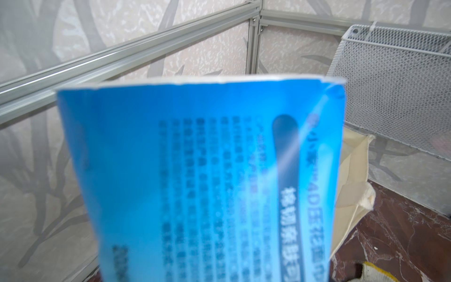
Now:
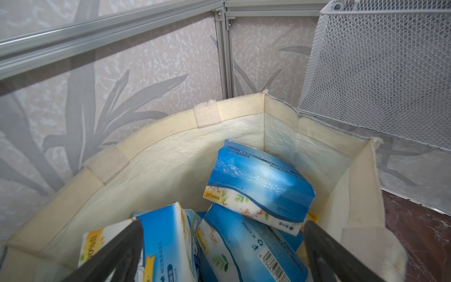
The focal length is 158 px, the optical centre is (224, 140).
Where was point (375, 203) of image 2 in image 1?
[363, 170]
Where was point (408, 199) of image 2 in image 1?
[393, 191]
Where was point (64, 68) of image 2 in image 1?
[148, 62]
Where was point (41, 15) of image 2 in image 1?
[142, 24]
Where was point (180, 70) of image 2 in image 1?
[217, 66]
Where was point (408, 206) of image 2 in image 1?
[392, 195]
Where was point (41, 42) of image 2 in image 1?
[147, 46]
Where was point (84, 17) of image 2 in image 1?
[165, 25]
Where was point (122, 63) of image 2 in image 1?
[180, 59]
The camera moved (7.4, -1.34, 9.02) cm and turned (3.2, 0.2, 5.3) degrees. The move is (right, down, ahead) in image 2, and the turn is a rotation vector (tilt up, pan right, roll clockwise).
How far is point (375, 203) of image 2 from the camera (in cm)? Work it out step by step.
In image 1: (363, 170)
Lens distortion: small
With the camera's turn undone = (363, 170) rotated by (-3.2, -0.2, -5.3) degrees = (366, 166)
Parallax in y = 166 − 203 = -37 px
Pixels from centre = 166 − 140 = 26 px
Depth = (focal length × move down − pixels from centre × move ahead) ÷ parallax = (158 × (-1.34) − 26 × 9.02) ÷ (-37) = (-211.72 − 234.52) ÷ (-37) = -446.24 ÷ (-37) = 12.1 cm
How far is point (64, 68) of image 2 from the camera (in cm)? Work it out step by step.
In image 1: (148, 62)
Lens distortion: small, but non-square pixels can throw off triangulation
Depth ≈ 24.1 cm
